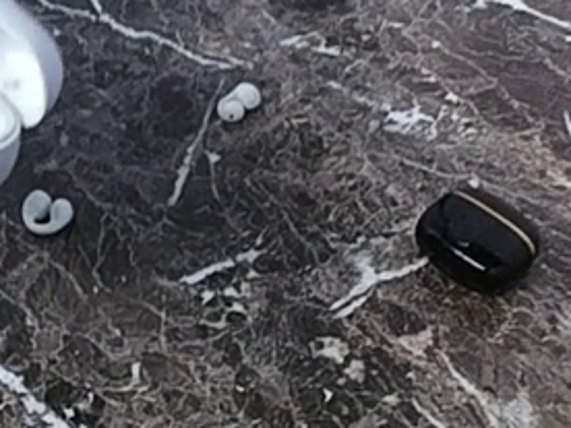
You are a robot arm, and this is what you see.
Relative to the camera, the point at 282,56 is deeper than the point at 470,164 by 92 mm.
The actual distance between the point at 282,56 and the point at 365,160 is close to 118 mm.
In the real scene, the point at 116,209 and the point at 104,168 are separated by 39 mm, point to point.
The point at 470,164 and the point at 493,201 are 57 mm apart.
